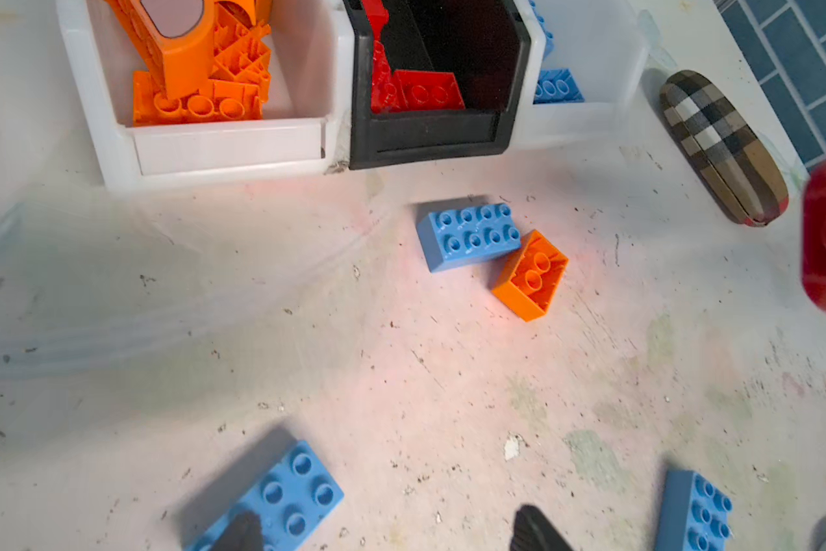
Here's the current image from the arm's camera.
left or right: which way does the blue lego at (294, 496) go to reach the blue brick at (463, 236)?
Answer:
right
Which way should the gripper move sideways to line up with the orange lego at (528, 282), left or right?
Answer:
right
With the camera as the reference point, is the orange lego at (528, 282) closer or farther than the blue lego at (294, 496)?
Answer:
farther
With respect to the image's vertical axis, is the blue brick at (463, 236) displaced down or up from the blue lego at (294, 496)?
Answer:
up
